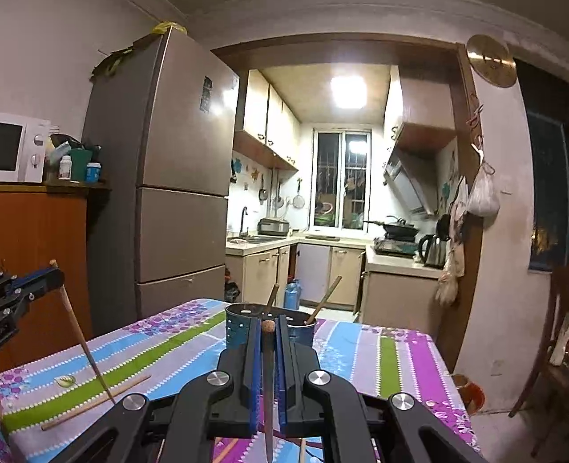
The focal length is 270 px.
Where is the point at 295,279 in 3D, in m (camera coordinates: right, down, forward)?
(0.127, 0.554, 3.175)

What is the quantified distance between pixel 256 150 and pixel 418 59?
1727mm

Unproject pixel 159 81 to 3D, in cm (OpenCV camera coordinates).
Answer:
(-45.6, -57.6, 84.3)

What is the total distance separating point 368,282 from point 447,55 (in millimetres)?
1499

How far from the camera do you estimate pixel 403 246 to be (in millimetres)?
2009

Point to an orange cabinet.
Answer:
[22, 239]

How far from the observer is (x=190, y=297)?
1.128 metres

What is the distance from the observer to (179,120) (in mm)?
977

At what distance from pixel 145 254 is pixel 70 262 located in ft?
1.059

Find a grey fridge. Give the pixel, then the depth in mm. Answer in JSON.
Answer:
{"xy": [174, 172], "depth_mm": 994}

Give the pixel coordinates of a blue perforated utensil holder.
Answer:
(243, 325)

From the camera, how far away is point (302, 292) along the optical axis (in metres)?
3.175

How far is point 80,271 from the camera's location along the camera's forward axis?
848mm

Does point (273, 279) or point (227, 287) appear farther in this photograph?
point (273, 279)

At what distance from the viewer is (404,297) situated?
1499 millimetres

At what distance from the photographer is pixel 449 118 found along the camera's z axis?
1.389 meters

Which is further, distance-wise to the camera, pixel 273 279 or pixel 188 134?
pixel 273 279

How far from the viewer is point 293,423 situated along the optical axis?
0.059 m

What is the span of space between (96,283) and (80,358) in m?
0.729

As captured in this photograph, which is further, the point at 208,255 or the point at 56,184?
the point at 208,255

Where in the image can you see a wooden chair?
(556, 332)
